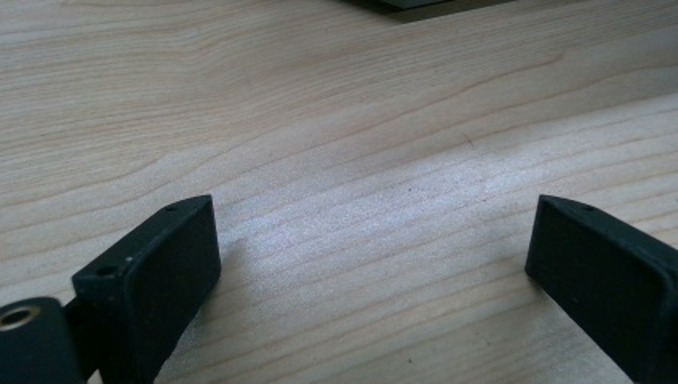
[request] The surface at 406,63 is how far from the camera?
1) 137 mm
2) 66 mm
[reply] 1)
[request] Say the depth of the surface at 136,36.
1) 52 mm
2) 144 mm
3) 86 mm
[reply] 2)
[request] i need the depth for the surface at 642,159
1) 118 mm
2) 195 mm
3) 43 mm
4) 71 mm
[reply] 1)
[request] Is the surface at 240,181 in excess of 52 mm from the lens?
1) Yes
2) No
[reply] 1)
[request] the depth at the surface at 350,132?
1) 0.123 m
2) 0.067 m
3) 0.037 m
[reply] 1)
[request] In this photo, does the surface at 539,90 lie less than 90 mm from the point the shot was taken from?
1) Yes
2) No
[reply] 2)
